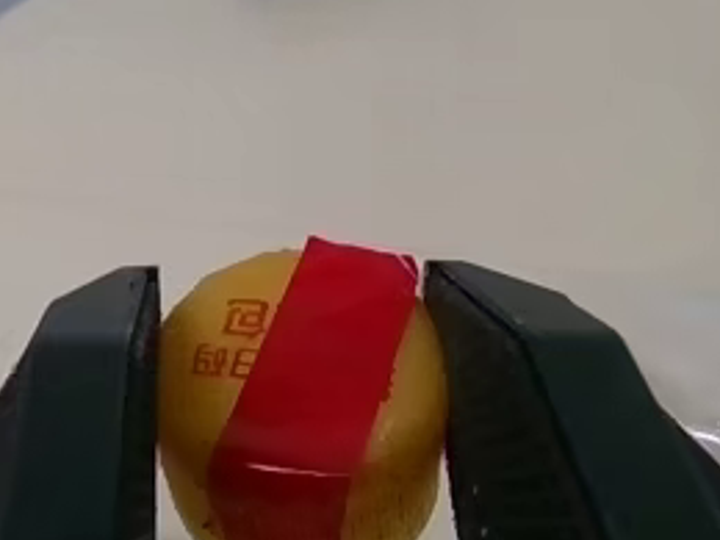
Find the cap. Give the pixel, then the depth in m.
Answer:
(297, 402), 0.090 m

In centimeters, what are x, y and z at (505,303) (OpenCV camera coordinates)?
(1.1, 0.2, 9.0)

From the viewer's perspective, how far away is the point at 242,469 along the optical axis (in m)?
0.088

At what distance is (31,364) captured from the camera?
0.075 meters

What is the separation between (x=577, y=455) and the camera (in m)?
0.071

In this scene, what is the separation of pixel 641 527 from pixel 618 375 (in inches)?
0.55

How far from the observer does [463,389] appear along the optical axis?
91 millimetres

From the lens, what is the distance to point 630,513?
6.8 cm

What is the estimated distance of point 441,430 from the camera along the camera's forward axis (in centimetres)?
9.4

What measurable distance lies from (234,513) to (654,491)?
0.118 feet

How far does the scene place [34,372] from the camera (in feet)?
0.244

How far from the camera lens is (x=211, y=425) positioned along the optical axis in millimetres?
90

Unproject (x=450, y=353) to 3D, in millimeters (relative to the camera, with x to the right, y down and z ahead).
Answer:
(7, 7, 95)
